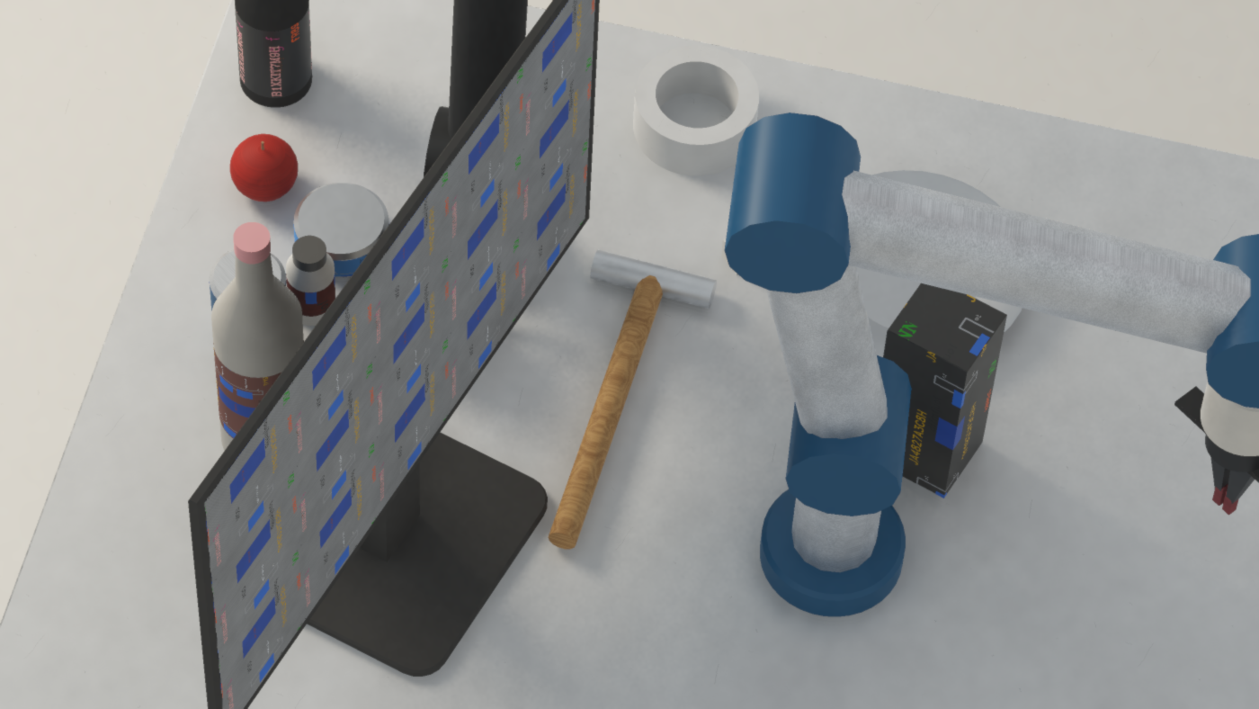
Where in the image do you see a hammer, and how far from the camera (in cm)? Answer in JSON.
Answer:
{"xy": [620, 373], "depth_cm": 377.7}

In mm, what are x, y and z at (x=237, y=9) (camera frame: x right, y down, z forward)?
(-351, -309, 3863)

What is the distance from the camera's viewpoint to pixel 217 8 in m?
4.894

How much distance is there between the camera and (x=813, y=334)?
132.60 inches

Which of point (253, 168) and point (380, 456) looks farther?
point (253, 168)

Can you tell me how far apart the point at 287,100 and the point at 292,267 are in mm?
238

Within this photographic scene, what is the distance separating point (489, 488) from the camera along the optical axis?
3725 mm

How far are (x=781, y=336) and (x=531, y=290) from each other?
345 millimetres

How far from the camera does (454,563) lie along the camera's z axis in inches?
144.97

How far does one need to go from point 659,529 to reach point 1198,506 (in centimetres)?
47.1

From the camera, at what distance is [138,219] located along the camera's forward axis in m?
4.729

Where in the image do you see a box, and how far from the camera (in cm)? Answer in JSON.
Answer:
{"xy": [945, 380], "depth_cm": 360.7}

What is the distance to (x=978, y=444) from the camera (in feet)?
12.367

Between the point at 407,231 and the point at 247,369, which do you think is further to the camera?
the point at 247,369

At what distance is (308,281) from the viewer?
148.42 inches

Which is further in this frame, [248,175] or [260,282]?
[248,175]

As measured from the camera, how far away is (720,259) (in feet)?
12.727

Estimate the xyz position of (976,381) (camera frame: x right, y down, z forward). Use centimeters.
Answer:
(29.2, 2.3, 363.2)

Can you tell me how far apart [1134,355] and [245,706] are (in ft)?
2.930
